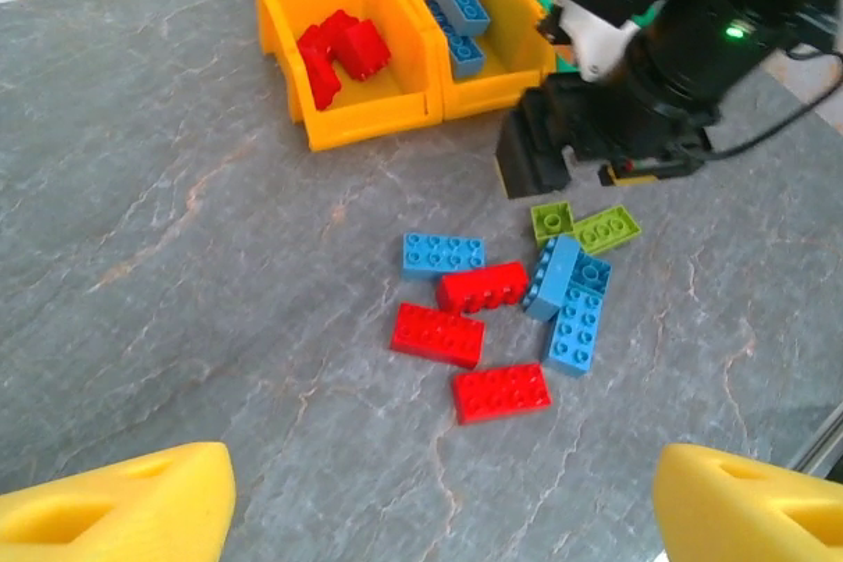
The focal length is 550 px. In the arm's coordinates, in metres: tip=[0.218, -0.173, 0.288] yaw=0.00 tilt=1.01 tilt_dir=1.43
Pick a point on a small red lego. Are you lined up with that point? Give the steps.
Small red lego: pixel (475, 291)
Spot straight below the gripper: (346, 556)
Error right in the image ≈ 0.077 m
Error up in the image ≈ 0.172 m
Image right, in the arm's axes = (cos(yaw), sin(yaw)) = (cos(0.00), sin(0.00)) = (1.000, 0.000)
Image up, in the arm's axes = (-sin(yaw), cos(yaw)) = (0.000, 1.000)
Move = error right × image right + error up × image up = 0.077 × (1.000, 0.000) + 0.172 × (0.000, 1.000) = (0.077, 0.172) m
Target = tip + move = (0.218, -0.173) + (0.077, 0.172) = (0.295, -0.001) m
Length of the move = √(0.077² + 0.172²) = 0.188 m
Lined up (within 0.02 m)? 0.188 ≥ 0.02, so no
